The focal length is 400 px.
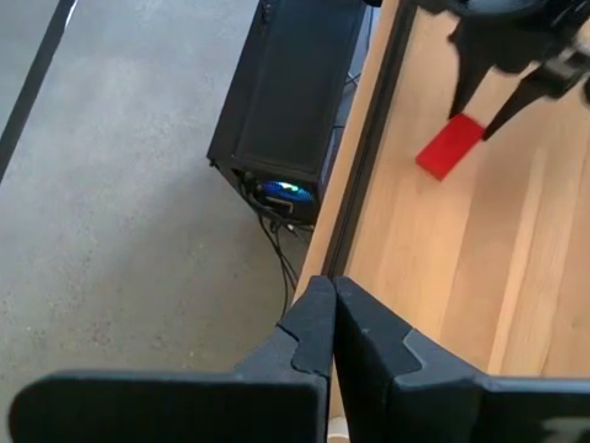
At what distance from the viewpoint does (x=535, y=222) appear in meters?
0.372

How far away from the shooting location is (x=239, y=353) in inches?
46.03

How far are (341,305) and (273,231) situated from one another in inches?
43.94

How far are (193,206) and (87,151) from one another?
43.8cm

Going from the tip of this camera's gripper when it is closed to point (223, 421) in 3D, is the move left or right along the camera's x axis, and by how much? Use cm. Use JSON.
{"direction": "left", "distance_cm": 1.7}

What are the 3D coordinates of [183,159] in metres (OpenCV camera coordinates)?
(-0.368, -0.205, 1.322)

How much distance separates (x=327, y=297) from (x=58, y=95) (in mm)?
1663

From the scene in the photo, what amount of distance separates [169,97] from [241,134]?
719 millimetres

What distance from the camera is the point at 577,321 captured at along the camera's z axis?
34.9 centimetres

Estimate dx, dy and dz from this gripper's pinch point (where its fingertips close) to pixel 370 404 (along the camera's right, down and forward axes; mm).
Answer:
(3, 11, -41)

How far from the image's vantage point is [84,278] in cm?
126.7

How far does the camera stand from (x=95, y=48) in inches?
57.49

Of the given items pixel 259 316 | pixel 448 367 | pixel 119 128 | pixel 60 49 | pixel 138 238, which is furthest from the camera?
pixel 60 49

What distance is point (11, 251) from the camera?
1316 mm

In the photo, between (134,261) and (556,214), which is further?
(134,261)

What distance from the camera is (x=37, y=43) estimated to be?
1495 millimetres

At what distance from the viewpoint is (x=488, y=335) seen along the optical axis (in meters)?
0.354

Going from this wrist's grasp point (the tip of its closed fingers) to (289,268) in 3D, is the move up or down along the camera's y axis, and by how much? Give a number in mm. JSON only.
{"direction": "down", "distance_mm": 122}

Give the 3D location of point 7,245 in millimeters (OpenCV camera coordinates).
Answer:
(-960, 80, 1321)

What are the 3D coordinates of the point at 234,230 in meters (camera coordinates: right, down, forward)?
(-0.190, 0.029, 1.251)

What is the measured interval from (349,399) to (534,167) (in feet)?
1.254

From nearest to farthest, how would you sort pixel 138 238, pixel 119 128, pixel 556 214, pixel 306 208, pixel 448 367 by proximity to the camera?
pixel 448 367
pixel 556 214
pixel 306 208
pixel 138 238
pixel 119 128

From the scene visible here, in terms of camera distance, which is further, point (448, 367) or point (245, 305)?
point (245, 305)

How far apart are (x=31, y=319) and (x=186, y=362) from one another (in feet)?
1.750

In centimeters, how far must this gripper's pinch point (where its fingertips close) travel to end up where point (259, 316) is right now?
111.4

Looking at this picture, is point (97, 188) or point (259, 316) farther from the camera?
point (97, 188)

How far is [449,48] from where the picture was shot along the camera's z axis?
1.368ft
